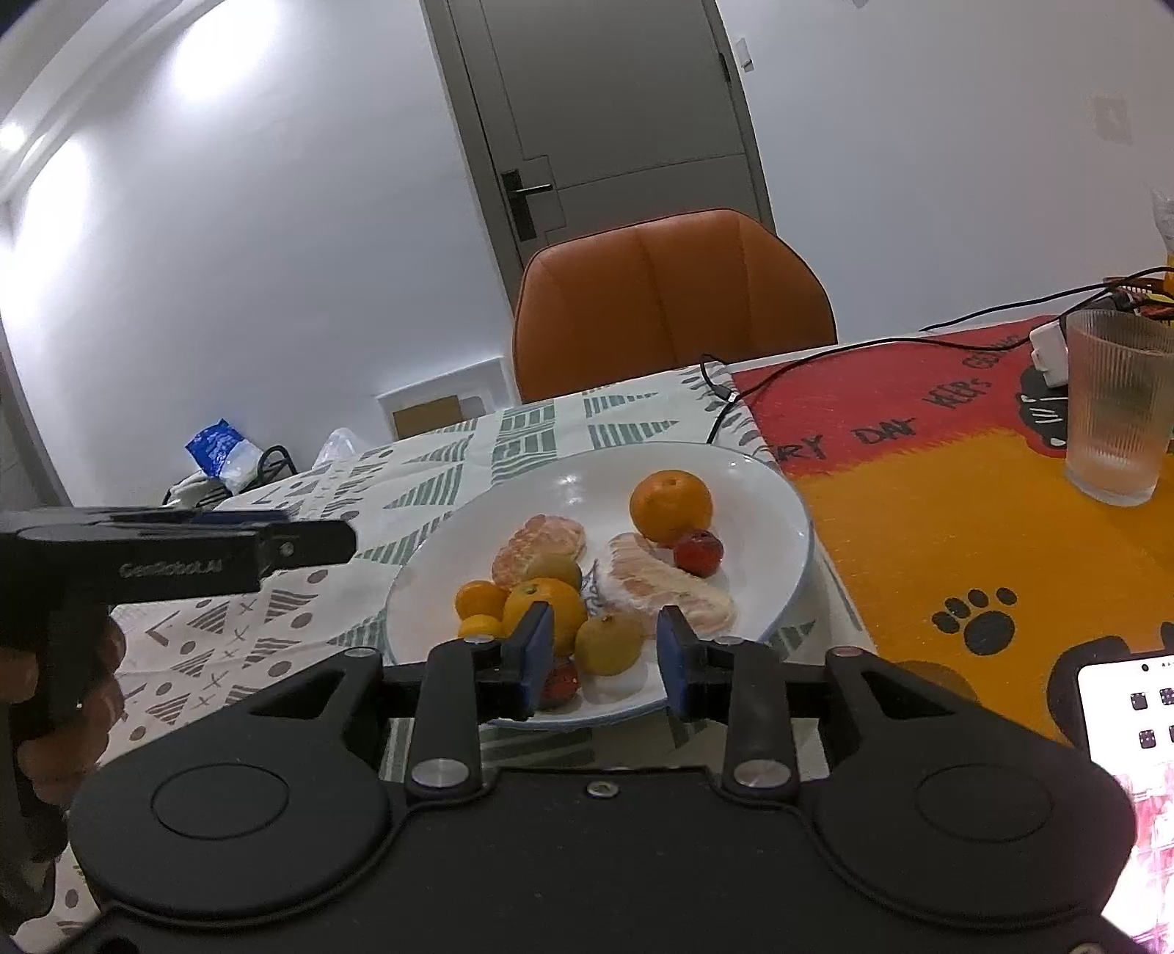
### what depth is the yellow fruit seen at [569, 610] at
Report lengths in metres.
0.232 metres.

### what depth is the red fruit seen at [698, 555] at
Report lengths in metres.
0.256 metres.

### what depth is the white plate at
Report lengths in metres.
0.261 metres.

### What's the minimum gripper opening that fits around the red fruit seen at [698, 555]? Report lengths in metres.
0.023 metres.

